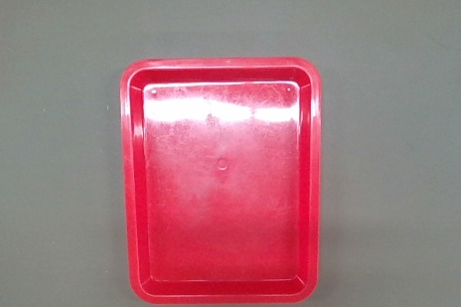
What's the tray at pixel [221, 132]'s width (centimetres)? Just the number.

26.3

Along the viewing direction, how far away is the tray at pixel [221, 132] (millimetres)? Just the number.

539

